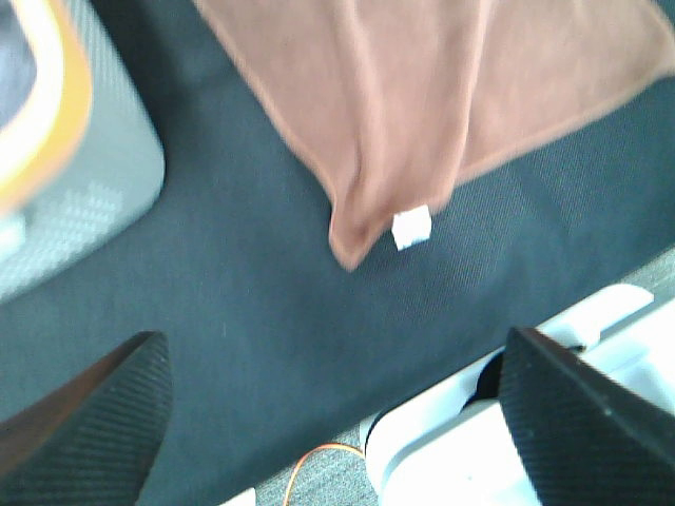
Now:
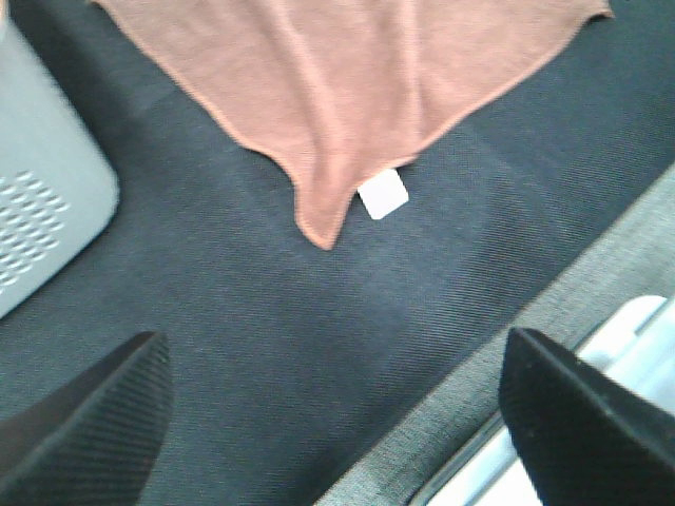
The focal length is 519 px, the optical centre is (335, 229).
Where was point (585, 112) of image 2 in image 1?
[621, 176]
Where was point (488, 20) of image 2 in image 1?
[558, 52]
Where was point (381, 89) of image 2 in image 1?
[433, 112]
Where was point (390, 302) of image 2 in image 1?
[395, 325]
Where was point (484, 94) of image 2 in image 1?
[531, 136]
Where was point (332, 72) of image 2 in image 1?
[389, 80]
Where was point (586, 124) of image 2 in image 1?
[618, 190]
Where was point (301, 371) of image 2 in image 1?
[307, 370]
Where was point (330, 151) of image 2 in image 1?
[371, 170]
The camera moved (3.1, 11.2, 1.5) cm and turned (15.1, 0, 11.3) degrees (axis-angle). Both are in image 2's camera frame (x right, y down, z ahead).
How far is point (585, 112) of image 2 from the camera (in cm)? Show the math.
In image 1: (621, 176)
Lens distortion: small
Without the rotation = (621, 176) rotated by (-15.1, 0, -11.3) degrees = (617, 258)
Disparity in y = 258 - 112 = 146 px
Pixels from centre = 258 - 229 = 29 px
Depth = (focal length * move down - pixels from centre * move ahead) / disparity = (519 * 11.2 - 29 * 1.5) / 146 = (5812.8 - 43.5) / 146 = 5769.3 / 146 = 39.5 cm
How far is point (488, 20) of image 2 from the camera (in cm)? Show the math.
In image 1: (558, 52)
Lens distortion: small
Without the rotation = (558, 52) rotated by (-15.1, 0, -11.3) degrees = (521, 157)
Disparity in y = 157 - 20 = 137 px
Pixels from centre = 157 - 229 = -72 px
Depth = (focal length * move down - pixels from centre * move ahead) / disparity = (519 * 11.2 - (-72) * 1.5) / 137 = (5812.8 - (-108)) / 137 = 5920.8 / 137 = 43.2 cm
